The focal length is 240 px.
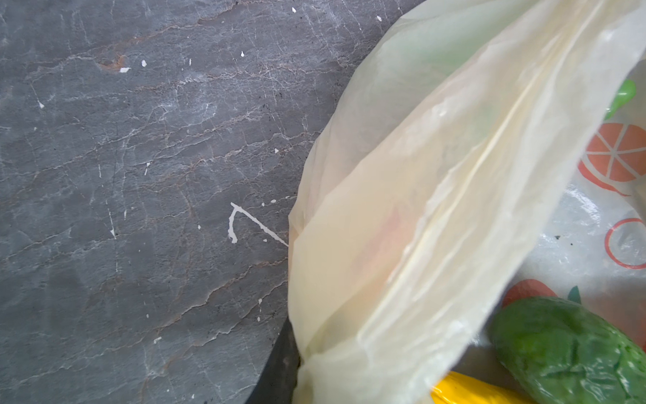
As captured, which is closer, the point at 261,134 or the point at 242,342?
the point at 242,342

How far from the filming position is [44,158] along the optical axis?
0.529 feet

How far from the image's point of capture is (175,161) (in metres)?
0.169

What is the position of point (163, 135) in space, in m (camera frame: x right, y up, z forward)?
(-0.117, 0.046, 0.172)

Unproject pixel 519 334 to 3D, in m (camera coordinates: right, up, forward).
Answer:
(0.112, -0.071, 0.144)

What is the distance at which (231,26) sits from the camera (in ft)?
0.639

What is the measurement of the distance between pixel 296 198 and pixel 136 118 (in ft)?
0.432

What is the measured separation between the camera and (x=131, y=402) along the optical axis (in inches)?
5.49

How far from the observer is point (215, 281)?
15.6cm

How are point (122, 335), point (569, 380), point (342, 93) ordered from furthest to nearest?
point (342, 93)
point (122, 335)
point (569, 380)

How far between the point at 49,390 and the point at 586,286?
0.349m

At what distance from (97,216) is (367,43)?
23.7 centimetres

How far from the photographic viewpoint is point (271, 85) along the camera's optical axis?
0.187 metres

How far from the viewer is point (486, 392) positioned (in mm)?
137

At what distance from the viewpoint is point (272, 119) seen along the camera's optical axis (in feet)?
0.595

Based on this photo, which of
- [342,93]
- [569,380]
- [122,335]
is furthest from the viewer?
[342,93]

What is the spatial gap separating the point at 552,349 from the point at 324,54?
0.229 meters

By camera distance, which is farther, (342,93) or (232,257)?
(342,93)

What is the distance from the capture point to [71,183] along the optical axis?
0.159 m

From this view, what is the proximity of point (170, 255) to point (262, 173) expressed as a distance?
0.079 m

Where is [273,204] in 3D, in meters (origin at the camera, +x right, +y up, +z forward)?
(-0.036, -0.002, 0.169)

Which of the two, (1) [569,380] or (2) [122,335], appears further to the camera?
(2) [122,335]

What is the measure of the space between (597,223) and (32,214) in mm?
401
